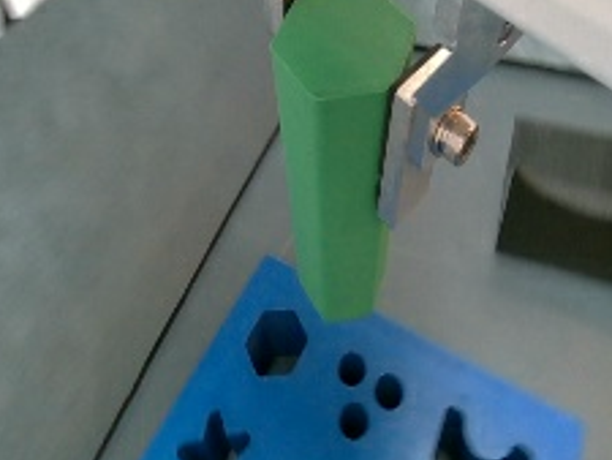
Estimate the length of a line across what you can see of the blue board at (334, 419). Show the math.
True size ≈ 24.7 cm
Edge pixels: (170, 419), (572, 419)
Size in pixels = 572 - 170 = 402 px
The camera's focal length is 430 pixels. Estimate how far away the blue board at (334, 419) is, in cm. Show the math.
Depth = focal length · true size / size in pixels = 430 · 24.7 / 402 = 26.4 cm
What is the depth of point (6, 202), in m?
0.303
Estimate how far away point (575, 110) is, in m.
0.464
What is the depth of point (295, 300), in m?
0.311
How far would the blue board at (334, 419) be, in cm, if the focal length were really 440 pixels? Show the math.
Depth = focal length · true size / size in pixels = 440 · 24.7 / 402 = 27.0 cm
